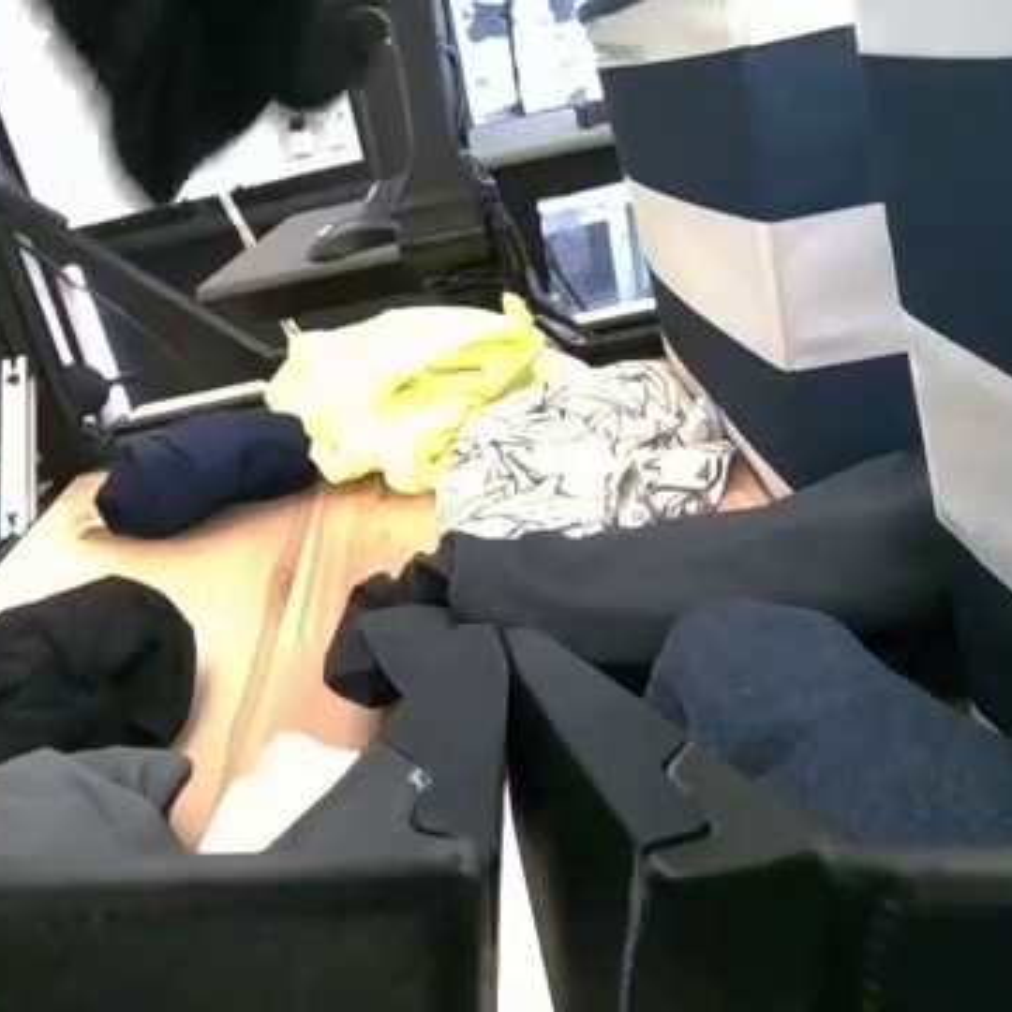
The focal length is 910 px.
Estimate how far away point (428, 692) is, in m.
0.084
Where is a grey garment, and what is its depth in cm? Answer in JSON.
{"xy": [54, 811], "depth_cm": 28.8}
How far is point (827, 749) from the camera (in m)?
0.211
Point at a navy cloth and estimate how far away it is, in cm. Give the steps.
Location: (223, 459)
Edge pixels: (96, 502), (306, 439)
Size in pixels = √((306 - 96)² + (502 - 439)²) = 219 px
Actual size ≈ 14.8 cm
Distance from the camera = focal length × actual size / size in pixels = 910 × 14.8 / 219 = 61.5 cm
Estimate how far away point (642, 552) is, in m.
0.339
